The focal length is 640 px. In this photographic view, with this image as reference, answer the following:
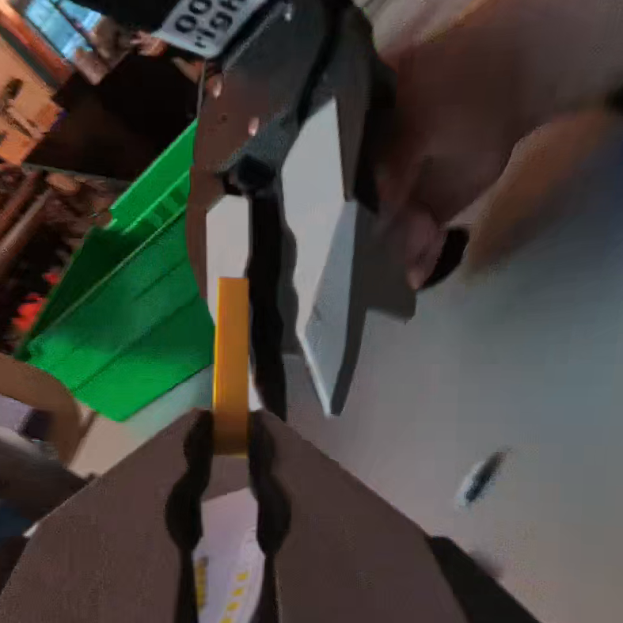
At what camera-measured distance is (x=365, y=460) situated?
0.287 meters

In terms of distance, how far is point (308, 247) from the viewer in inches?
8.41

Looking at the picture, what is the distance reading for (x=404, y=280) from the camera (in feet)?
0.823

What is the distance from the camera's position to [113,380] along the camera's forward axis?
49.8cm

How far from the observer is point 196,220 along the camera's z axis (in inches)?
10.65

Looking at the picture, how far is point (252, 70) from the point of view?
0.887 feet

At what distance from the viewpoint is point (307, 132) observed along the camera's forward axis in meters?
0.235

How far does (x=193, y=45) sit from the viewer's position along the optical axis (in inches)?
10.86

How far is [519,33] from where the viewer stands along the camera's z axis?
293 mm
